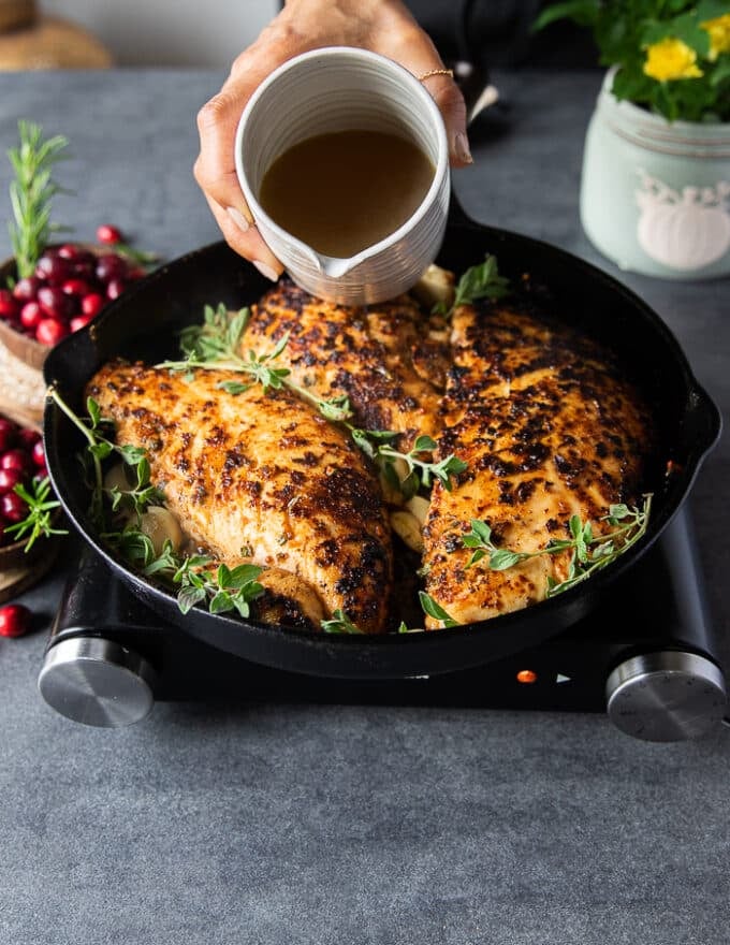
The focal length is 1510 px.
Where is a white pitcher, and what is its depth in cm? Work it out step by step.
Position in the image: (347, 108)
Edges: (317, 51), (381, 300)
Apparent size = √((381 − 317)² + (300 − 51)²) = 257 px
True size ≈ 10.0 cm
Distance = focal length × true size ÷ apparent size = 1510 × 10.0 ÷ 257 = 58.8 cm
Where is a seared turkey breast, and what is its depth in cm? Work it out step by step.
Position in the image: (526, 452)
Edges: (478, 620), (558, 323)
Apparent size = √((558 − 478)² + (620 − 323)²) = 308 px
True size ≈ 12.2 cm
Distance = focal length × true size ÷ apparent size = 1510 × 12.2 ÷ 308 = 59.8 cm
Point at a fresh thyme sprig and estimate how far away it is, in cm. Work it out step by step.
Position in the image: (335, 409)
Edges: (187, 328), (449, 484)
Apparent size = √((449 − 187)² + (484 − 328)²) = 305 px
True size ≈ 12.7 cm
Distance = focal length × true size ÷ apparent size = 1510 × 12.7 ÷ 305 = 62.9 cm
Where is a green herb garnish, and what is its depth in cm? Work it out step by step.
Position in the image: (575, 544)
Edges: (468, 562), (644, 532)
Apparent size = √((644 − 468)² + (562 − 532)²) = 179 px
True size ≈ 6.7 cm
Distance = focal length × true size ÷ apparent size = 1510 × 6.7 ÷ 179 = 56.5 cm
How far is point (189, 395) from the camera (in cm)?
63.7
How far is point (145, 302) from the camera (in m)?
0.67
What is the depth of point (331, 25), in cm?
64.4
